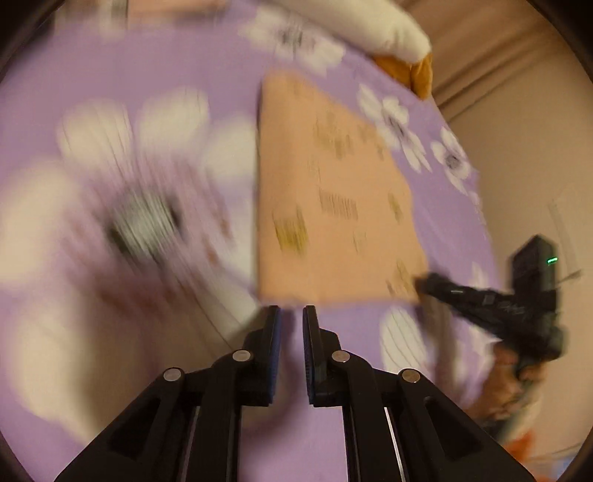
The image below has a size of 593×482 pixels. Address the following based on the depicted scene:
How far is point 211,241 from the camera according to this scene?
0.467 ft

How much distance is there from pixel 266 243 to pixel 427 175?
0.449m

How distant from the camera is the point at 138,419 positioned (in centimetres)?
4.6

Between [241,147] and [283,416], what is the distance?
0.210 metres

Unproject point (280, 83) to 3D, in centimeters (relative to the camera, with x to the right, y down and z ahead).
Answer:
(-1.6, -18.2, 19.5)

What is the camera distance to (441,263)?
12.37 inches

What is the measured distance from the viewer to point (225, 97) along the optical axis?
0.195 m

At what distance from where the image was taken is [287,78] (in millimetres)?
204

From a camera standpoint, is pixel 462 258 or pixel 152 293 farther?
pixel 462 258

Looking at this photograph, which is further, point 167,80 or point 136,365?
point 167,80

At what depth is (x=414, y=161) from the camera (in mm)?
410

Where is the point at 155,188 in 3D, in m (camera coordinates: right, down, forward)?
(-0.096, -0.045, 0.132)

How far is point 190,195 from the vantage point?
0.473 ft

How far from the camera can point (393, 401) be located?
2.57 inches

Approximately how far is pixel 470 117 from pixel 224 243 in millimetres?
1996

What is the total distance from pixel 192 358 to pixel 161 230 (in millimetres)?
80

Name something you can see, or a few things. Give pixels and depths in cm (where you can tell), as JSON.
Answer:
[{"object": "beige wall", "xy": [519, 129]}, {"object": "orange cushion", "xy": [411, 72], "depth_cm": 43.8}]
